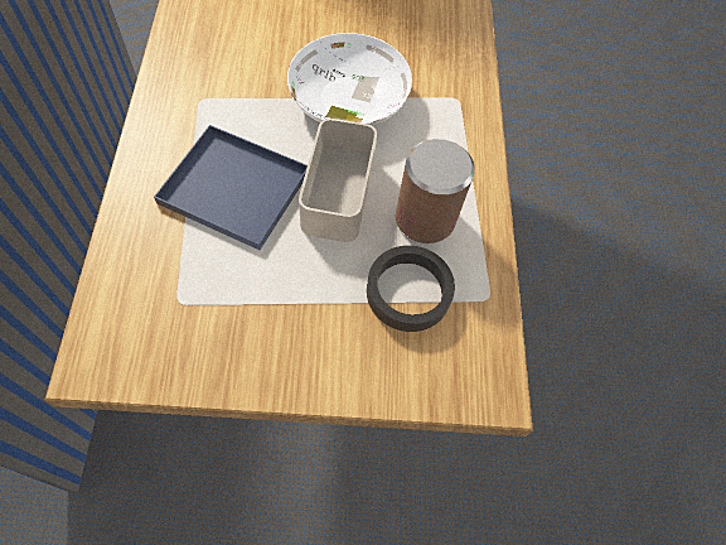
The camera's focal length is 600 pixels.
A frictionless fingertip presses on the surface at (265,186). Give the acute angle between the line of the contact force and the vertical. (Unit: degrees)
0
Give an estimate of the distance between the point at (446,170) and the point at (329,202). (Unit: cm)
17
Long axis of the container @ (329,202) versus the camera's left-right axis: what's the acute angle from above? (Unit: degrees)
80
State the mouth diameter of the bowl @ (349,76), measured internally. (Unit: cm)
16
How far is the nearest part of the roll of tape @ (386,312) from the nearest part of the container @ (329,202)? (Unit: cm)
4
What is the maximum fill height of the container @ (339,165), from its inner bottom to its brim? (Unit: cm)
5
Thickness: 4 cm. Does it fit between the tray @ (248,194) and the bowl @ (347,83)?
yes
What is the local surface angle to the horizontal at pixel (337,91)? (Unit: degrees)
0
